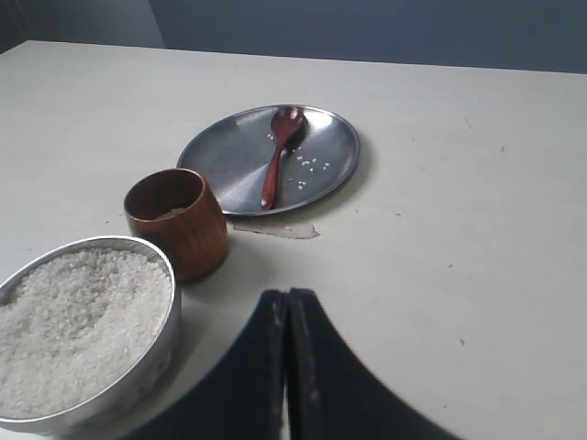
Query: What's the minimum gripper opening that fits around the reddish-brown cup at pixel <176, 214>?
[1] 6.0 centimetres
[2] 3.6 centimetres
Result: [1]
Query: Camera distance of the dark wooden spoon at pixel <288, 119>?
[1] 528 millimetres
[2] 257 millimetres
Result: [1]
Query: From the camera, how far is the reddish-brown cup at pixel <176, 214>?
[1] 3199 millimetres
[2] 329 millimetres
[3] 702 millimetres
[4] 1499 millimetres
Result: [2]
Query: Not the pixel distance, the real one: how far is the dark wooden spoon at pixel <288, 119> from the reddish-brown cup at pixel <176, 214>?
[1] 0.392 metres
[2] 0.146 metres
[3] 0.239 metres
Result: [3]
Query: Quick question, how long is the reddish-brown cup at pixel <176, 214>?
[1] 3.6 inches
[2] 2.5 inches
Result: [1]
